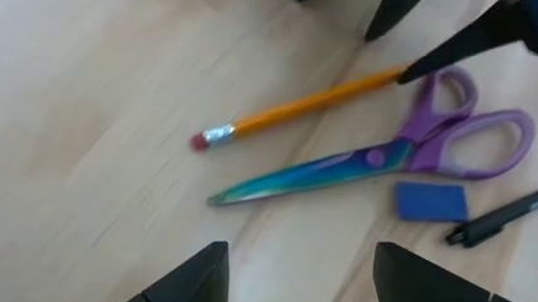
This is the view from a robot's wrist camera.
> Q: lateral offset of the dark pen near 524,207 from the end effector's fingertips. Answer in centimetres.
14.5 cm to the right
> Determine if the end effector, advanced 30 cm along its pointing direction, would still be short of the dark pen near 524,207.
No
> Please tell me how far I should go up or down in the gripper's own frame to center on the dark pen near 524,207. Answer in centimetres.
4.0 cm down
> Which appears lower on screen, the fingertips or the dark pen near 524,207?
The fingertips
